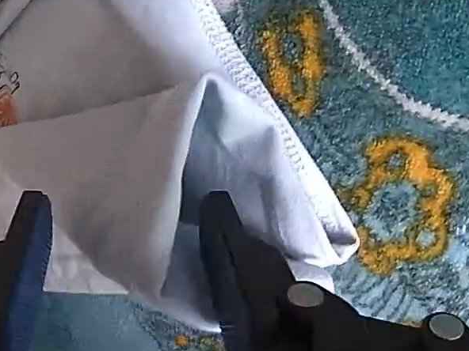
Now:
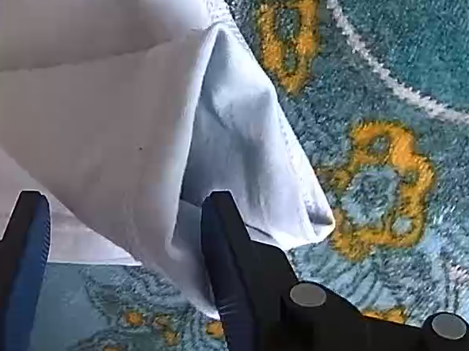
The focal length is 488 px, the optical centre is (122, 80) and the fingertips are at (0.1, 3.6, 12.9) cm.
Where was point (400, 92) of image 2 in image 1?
[410, 106]
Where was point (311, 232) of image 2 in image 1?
[331, 250]
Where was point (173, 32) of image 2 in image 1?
[180, 70]
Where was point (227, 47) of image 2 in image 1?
[219, 93]
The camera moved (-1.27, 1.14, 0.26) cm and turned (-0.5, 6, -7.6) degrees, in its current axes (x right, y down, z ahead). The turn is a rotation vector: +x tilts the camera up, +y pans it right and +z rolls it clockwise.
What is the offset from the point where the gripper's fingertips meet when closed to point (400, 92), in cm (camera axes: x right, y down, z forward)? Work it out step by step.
Same point in image 1: (410, 106)
Lens distortion: noticeable, but triangulation still works here
Without the rotation = (410, 106) rotated by (0.5, -6, 7.6) degrees = (340, 133)
Disparity in x = 340 - 400 = -60 px
Pixels from centre = 340 - 122 = 218 px
Depth = (focal length × move right - pixels from centre × move ahead) / disparity = (488 × (-1.27) - 218 × 0.26) / (-60) = (-619.76 - 56.68) / (-60) = -676.44 / (-60) = 11.3 cm
Right of the camera ≈ 7.3 cm
Down from the camera ≈ 0.3 cm
Offset = (right, down, depth) - fingertips = (7.3, 0.3, 11.3) - (0.1, 3.6, 12.9) = (7.2, -3.3, -1.6) cm
If I closed now, would that point be between the fingertips? no
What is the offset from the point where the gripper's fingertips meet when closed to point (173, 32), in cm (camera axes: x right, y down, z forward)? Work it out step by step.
Same point in image 1: (180, 70)
Lens distortion: small
Without the rotation = (180, 70) rotated by (0.5, -6, 7.6) degrees = (130, 70)
Disparity in x = 130 - 173 = -43 px
Pixels from centre = 130 - 122 = 8 px
Depth = (focal length × move right - pixels from centre × move ahead) / disparity = (488 × (-1.27) - 8 × 0.26) / (-43) = (-619.76 - 2.08) / (-43) = -621.84 / (-43) = 14.5 cm
Right of the camera = (x - centre x) × depth / focal length = (173 - 122) × 14.5 / 488 = 1.5 cm
Down from the camera = (y - centre y) × depth / focal length = (32 - 80) × 14.5 / 488 = -1.4 cm
Offset = (right, down, depth) - fingertips = (1.5, -1.4, 14.5) - (0.1, 3.6, 12.9) = (1.4, -5.0, 1.6) cm
If I closed now, would that point be between the fingertips? no
